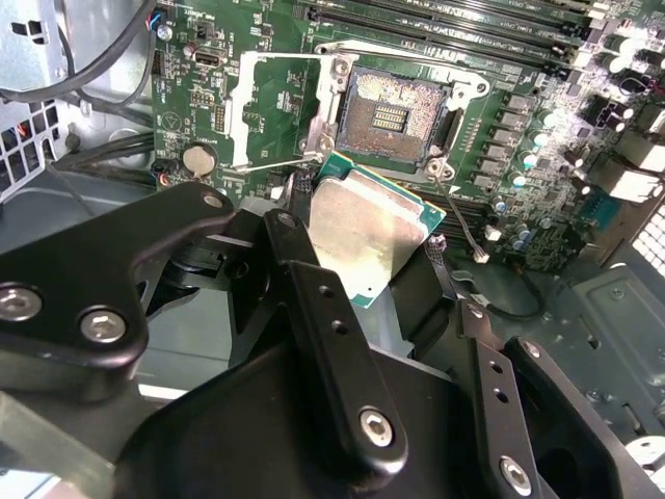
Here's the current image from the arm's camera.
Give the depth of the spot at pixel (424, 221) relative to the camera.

Somewhere near 15 cm.

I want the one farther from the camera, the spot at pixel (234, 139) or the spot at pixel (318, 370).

The spot at pixel (234, 139), it's more distant.

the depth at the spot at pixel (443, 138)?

26 cm, roughly.

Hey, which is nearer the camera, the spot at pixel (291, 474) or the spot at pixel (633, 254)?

Pretty sure it's the spot at pixel (291, 474).

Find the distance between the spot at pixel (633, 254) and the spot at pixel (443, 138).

About 14 cm, straight-line.

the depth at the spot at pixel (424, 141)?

26 cm.

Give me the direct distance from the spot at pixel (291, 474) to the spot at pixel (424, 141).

About 23 cm apart.

